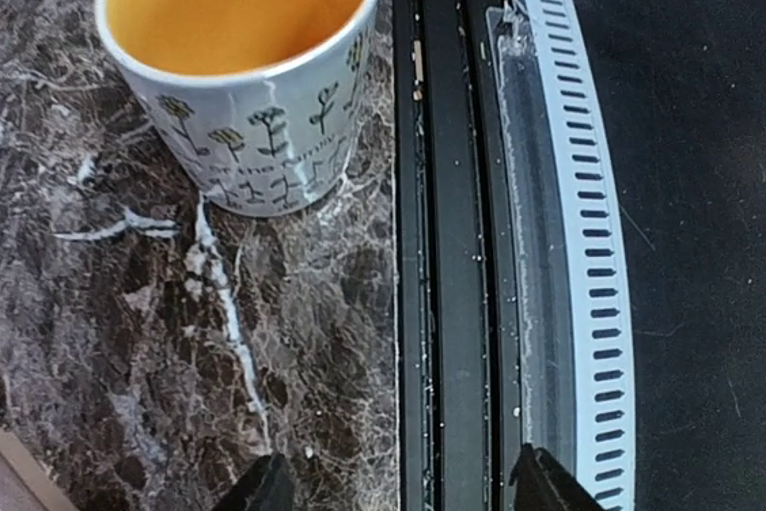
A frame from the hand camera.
end-effector offset to the mug ... Left by 6.7 centimeters, up by 10.1 centimeters and forward by 12.5 centimeters.
